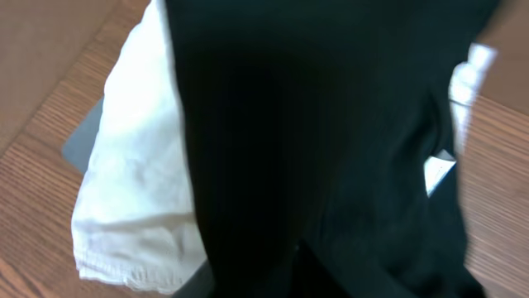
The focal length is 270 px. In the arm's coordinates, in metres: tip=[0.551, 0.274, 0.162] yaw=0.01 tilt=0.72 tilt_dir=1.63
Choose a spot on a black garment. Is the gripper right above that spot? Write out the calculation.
Black garment: at (344, 194)
Going straight down, the gripper lands at: (271, 230)
Gap right in the image ≈ 0.059 m
Gap up in the image ≈ 0.029 m
Image right, in the arm's axes = (cos(yaw), sin(yaw)) = (cos(0.01), sin(0.01)) = (1.000, 0.010)
Image up, in the arm's axes = (-sin(yaw), cos(yaw)) = (-0.010, 1.000)
Move = gap right × image right + gap up × image up = 0.059 × (1.000, 0.010) + 0.029 × (-0.010, 1.000) = (0.059, 0.030) m
Target = tip + move = (0.551, 0.274) + (0.059, 0.030) = (0.610, 0.304) m
Length of the move = √(0.059² + 0.030²) = 0.066 m
Lined up (within 0.02 m)? 0.066 ≥ 0.02, so no
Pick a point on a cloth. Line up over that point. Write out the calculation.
Cloth: at (138, 247)
Going straight down, the gripper lands at: (271, 230)
Gap right in the image ≈ -0.093 m
Gap up in the image ≈ -0.011 m
Image right, in the arm's axes = (cos(yaw), sin(yaw)) = (cos(0.01), sin(0.01)) = (1.000, 0.010)
Image up, in the arm's axes = (-sin(yaw), cos(yaw)) = (-0.010, 1.000)
Move = gap right × image right + gap up × image up = -0.093 × (1.000, 0.010) + (-0.011) × (-0.010, 1.000) = (-0.093, -0.012) m
Target = tip + move = (0.551, 0.274) + (-0.093, -0.012) = (0.458, 0.262) m
Length of the move = √((-0.093)² + (-0.012)²) = 0.094 m
Lined up before moving (within 0.02 m)? 0.094 ≥ 0.02, so no
